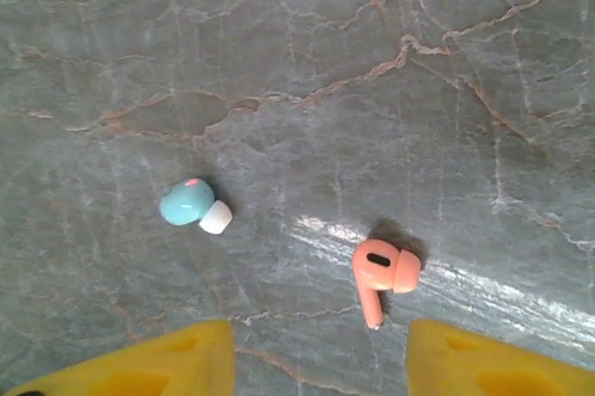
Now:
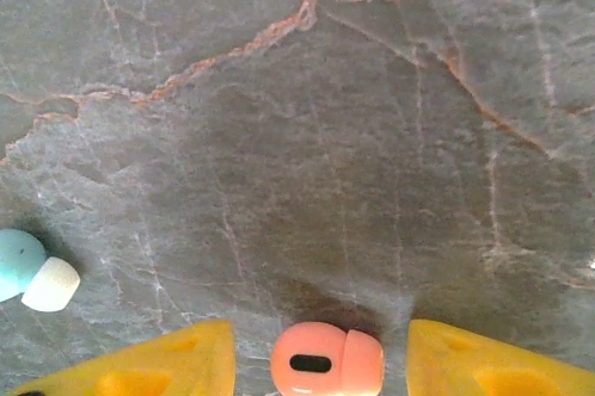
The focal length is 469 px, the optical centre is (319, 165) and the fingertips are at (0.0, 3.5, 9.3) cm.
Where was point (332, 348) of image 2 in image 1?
[392, 255]
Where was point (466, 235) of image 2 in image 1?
[481, 190]
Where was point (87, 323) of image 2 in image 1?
[226, 253]
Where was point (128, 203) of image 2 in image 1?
[276, 166]
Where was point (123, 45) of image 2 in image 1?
[295, 71]
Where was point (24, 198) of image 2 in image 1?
[208, 161]
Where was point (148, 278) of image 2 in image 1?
[277, 218]
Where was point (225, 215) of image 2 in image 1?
[337, 174]
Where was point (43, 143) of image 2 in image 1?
[231, 126]
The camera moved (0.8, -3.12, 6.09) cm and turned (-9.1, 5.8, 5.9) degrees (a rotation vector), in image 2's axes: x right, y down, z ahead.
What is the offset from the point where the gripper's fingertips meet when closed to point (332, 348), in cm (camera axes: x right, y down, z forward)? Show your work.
Match in image 1: (392, 255)
Lens distortion: small
Without the rotation = (392, 255) rotated by (9.1, -5.8, -5.9) degrees = (348, 174)
Disparity in y = 174 − 348 = -174 px
Pixels from centre = 174 − 165 = 9 px
Depth = (focal length × move down − pixels from centre × move ahead) / disparity = (469 × (-3.12) − 9 × 6.09) / (-174) = (-1463.28 − 54.81) / (-174) = -1518.09 / (-174) = 8.7 cm
Right of the camera = (x − centre x) × depth / focal length = (332 − 319) × 8.7 / 469 = 0.2 cm
Down from the camera = (y − centre y) × depth / focal length = (348 − 165) × 8.7 / 469 = 3.4 cm
Offset = (right, down, depth) − fingertips = (0.2, 3.4, 8.7) − (0.0, 3.5, 9.3) = (0.2, -0.1, -0.6) cm
Between the fingers? yes
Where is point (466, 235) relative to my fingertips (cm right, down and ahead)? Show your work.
Match in image 1: (481, 190)
Lens distortion: small
Without the rotation = (481, 190) rotated by (9.1, -5.8, -5.9) degrees = (428, 102)
Disparity in y = 102 − 235 = -133 px
Pixels from centre = 102 − 165 = -63 px
Depth = (focal length × move down − pixels from centre × move ahead) / disparity = (469 × (-3.12) − (-63) × 6.09) / (-133) = (-1463.28 − (-383.67)) / (-133) = -1079.61 / (-133) = 8.1 cm
Right of the camera = (x − centre x) × depth / focal length = (466 − 319) × 8.1 / 469 = 2.5 cm
Down from the camera = (y − centre y) × depth / focal length = (235 − 165) × 8.1 / 469 = 1.2 cm
Offset = (right, down, depth) − fingertips = (2.5, 1.2, 8.1) − (0.0, 3.5, 9.3) = (2.5, -2.3, -1.2) cm
Between the fingers? no
